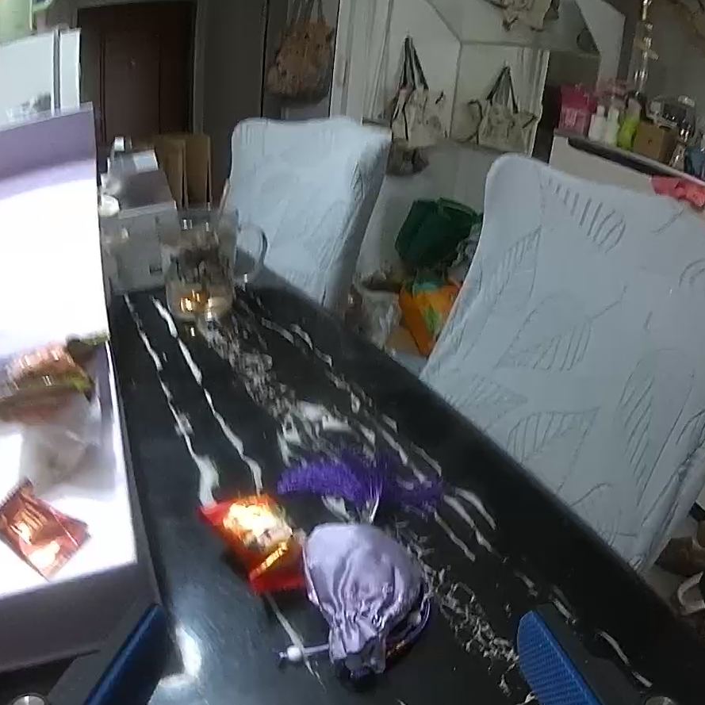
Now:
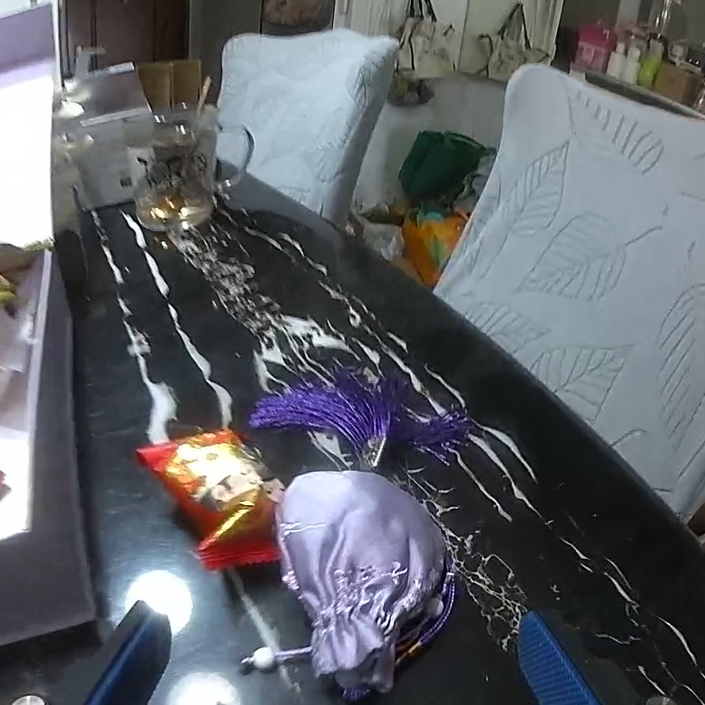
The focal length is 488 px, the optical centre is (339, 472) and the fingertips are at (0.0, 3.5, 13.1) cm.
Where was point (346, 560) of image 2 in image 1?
[351, 582]
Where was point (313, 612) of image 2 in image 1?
[329, 617]
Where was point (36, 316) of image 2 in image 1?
[104, 401]
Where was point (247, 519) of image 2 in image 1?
[282, 557]
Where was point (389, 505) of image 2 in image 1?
[381, 546]
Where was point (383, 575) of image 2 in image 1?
[376, 591]
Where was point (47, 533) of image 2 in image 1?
[129, 569]
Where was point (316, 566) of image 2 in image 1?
[331, 586]
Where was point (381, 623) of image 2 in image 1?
[375, 623]
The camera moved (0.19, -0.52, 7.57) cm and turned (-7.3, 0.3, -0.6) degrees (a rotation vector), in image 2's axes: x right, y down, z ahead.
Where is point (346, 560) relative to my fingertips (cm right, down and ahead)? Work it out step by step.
Match in image 1: (351, 582)
Lens distortion: small
Without the rotation = (351, 582) rotated by (7.3, -0.3, 0.6) degrees = (347, 518)
Parallax in y = 518 - 560 = -42 px
Pixels from centre = 518 - 472 = 46 px
Depth = (focal length * move down - pixels from centre * move ahead) / parallax = (488 * (-0.52) - 46 * 7.57) / (-42) = (-253.76 - 348.22) / (-42) = -601.98 / (-42) = 14.3 cm
Right of the camera = (x - centre x) * depth / focal length = (346 - 339) * 14.3 / 488 = 0.2 cm
Down from the camera = (y - centre y) * depth / focal length = (560 - 472) * 14.3 / 488 = 2.6 cm
Offset = (right, down, depth) - fingertips = (0.2, 2.6, 14.3) - (0.0, 3.5, 13.1) = (0.2, -0.9, 1.2) cm
Between the fingers? maybe
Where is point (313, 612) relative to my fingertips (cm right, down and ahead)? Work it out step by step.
Match in image 1: (329, 617)
Lens distortion: small
Without the rotation = (329, 617) rotated by (7.3, -0.3, 0.6) degrees = (326, 551)
Parallax in y = 551 - 612 = -61 px
Pixels from centre = 551 - 472 = 79 px
Depth = (focal length * move down - pixels from centre * move ahead) / parallax = (488 * (-0.52) - 79 * 7.57) / (-61) = (-253.76 - 598.03) / (-61) = -851.79 / (-61) = 14.0 cm
Right of the camera = (x - centre x) * depth / focal length = (313 - 339) * 14.0 / 488 = -0.7 cm
Down from the camera = (y - centre y) * depth / focal length = (612 - 472) * 14.0 / 488 = 4.0 cm
Offset = (right, down, depth) - fingertips = (-0.7, 4.0, 14.0) - (0.0, 3.5, 13.1) = (-0.7, 0.5, 0.9) cm
Between the fingers? maybe
